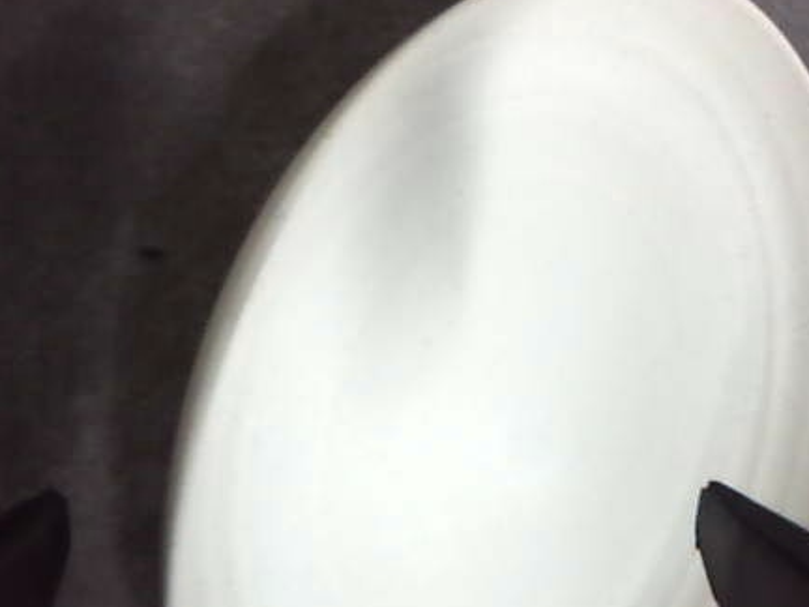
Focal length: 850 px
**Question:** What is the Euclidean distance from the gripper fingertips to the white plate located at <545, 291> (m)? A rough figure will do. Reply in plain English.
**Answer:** Looks like 0.09 m.

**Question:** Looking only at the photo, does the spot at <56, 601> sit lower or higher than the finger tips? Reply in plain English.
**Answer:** In the photo, the spot at <56, 601> appears lower than the finger tips.

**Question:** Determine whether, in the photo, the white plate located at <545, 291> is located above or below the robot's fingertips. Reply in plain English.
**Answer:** In the photo, the white plate located at <545, 291> is above the robot's fingertips.

